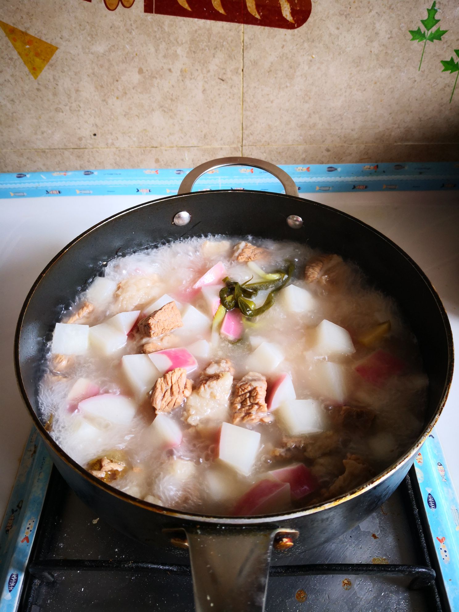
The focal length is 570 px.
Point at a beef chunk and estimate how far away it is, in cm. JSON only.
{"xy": [209, 399], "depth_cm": 46.4}
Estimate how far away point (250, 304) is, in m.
0.540
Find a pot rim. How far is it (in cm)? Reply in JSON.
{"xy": [265, 516], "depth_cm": 33.7}
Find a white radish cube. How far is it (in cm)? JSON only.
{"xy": [109, 408], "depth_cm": 46.2}
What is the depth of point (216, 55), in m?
0.579
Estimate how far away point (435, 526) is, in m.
0.426
